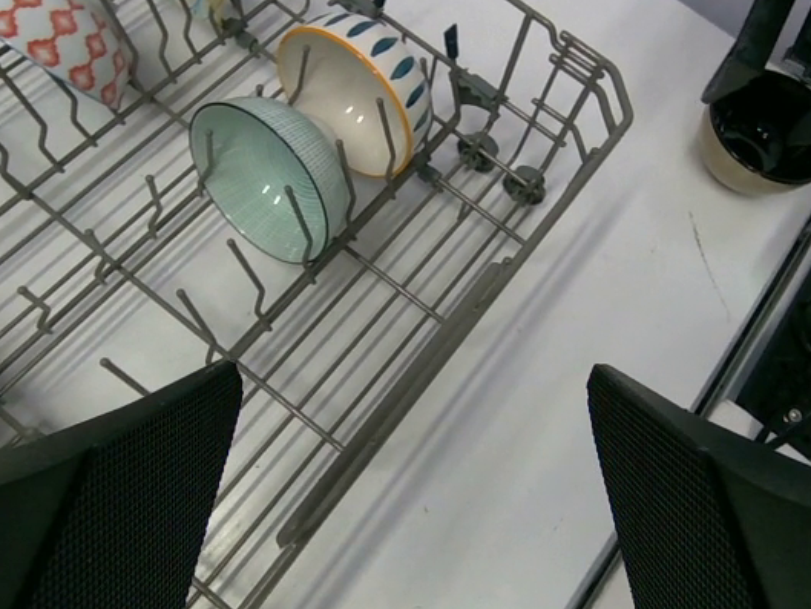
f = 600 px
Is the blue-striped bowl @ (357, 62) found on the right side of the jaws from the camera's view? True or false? False.
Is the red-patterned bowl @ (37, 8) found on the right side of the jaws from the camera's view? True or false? False.
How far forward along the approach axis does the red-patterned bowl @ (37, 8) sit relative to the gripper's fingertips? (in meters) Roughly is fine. Still 0.27 m.
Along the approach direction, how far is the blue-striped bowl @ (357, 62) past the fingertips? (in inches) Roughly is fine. About 10 in.
